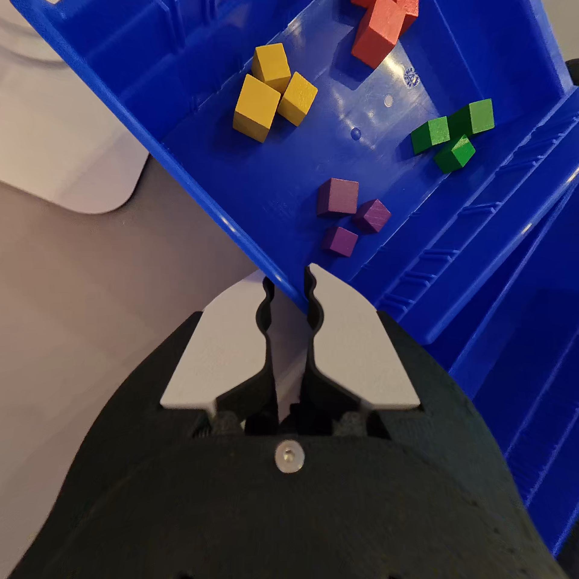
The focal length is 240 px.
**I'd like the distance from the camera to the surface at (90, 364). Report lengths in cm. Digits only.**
18.2

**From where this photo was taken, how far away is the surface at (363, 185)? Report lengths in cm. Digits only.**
21.6

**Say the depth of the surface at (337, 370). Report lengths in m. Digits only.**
0.071

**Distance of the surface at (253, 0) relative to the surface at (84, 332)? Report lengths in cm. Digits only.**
24.0

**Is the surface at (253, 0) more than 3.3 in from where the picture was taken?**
yes

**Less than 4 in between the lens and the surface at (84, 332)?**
no

